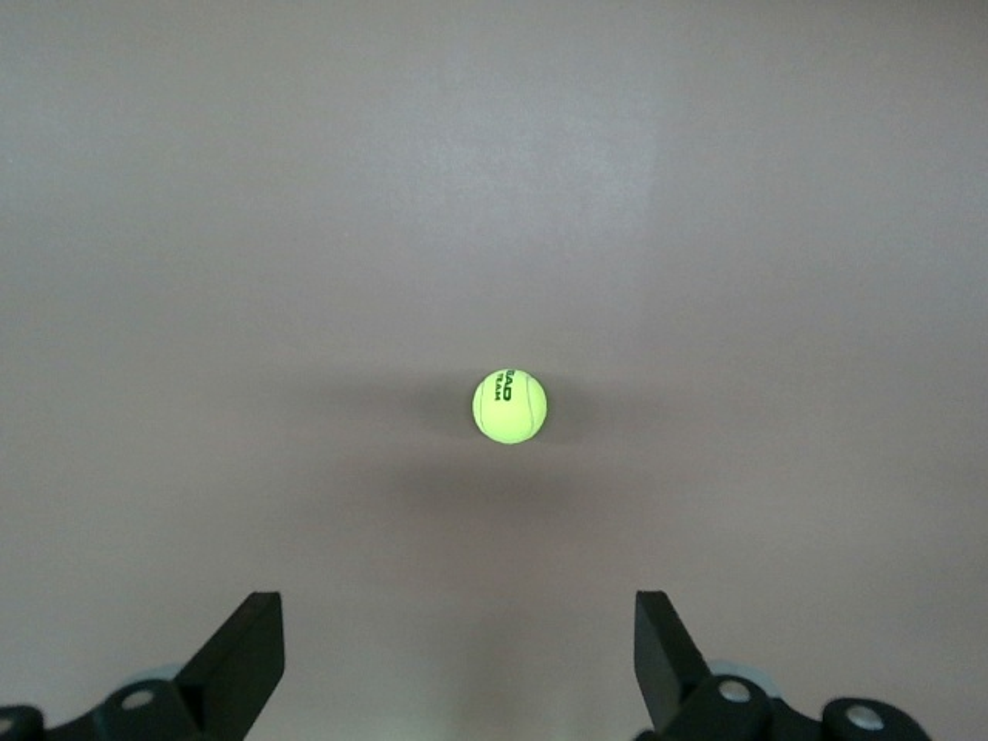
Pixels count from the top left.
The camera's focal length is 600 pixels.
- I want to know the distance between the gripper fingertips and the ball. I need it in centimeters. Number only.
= 33.6
